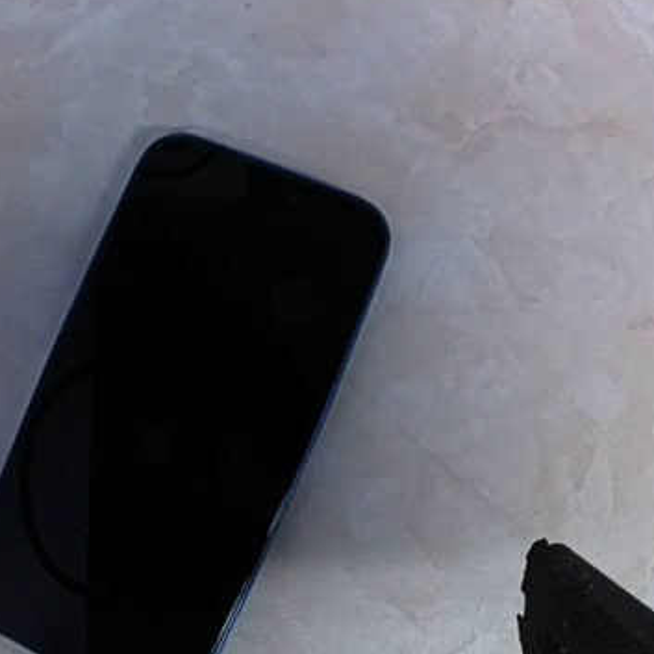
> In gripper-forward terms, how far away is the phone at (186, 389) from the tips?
2.8 in
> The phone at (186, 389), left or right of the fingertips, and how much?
left 0.6 in
